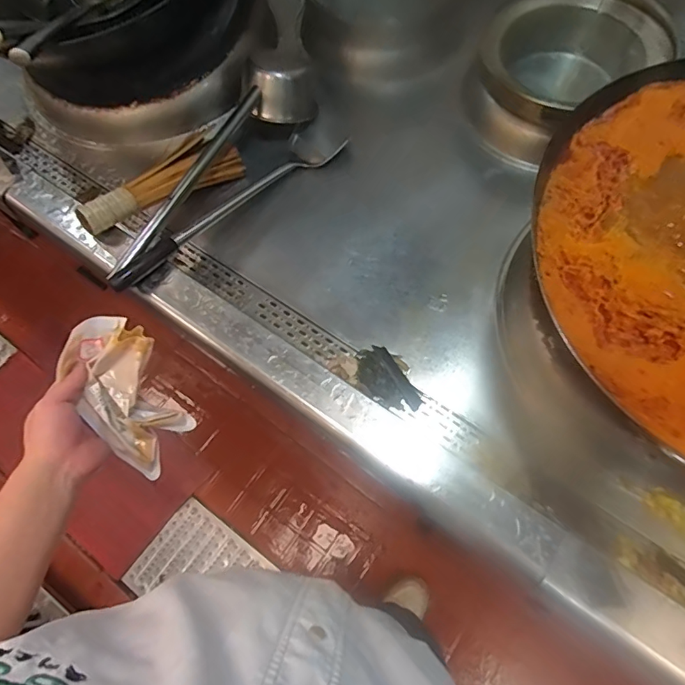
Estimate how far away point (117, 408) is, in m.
0.523
